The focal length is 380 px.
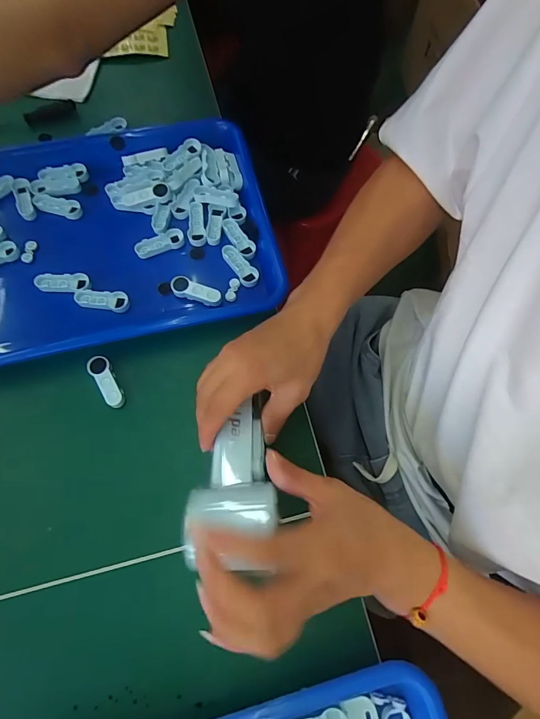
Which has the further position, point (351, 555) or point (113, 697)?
point (113, 697)

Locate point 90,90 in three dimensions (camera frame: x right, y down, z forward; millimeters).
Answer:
(-211, -316, 447)

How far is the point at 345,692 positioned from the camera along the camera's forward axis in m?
0.25

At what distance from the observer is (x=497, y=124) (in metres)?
0.22

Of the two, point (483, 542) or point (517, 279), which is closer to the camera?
point (517, 279)

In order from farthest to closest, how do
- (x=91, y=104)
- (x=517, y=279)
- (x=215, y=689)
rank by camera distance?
(x=91, y=104)
(x=215, y=689)
(x=517, y=279)

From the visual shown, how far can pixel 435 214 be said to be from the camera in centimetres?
32.6

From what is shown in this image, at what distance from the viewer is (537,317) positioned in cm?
20.6

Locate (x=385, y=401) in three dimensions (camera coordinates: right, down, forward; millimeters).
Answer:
(124, 45, 408)

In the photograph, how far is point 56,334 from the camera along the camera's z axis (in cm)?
36.2

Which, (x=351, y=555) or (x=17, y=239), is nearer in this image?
(x=351, y=555)

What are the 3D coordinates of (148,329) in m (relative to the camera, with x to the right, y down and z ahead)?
(-0.107, -0.027, 0.337)

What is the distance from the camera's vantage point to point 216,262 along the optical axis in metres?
0.39

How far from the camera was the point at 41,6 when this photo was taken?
286mm

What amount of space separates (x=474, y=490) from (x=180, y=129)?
17.19 inches

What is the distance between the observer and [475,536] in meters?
0.26

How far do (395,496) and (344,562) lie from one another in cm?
17.8

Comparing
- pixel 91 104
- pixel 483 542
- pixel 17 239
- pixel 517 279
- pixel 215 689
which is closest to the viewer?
pixel 517 279

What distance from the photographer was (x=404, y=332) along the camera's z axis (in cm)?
43.0

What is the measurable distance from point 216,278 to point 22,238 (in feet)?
0.65

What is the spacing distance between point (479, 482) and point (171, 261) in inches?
12.98

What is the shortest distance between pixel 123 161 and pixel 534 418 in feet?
1.44

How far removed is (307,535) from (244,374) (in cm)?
11.3
